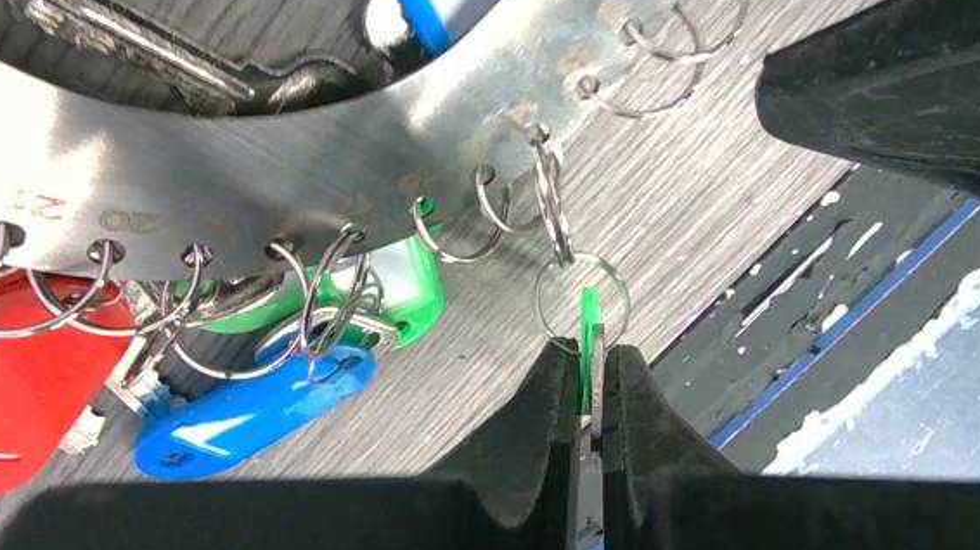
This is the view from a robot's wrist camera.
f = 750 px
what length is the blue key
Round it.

5 centimetres

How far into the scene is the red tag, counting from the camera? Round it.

11 centimetres

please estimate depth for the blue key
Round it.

14 centimetres

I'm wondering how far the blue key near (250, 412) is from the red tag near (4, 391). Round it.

4 centimetres

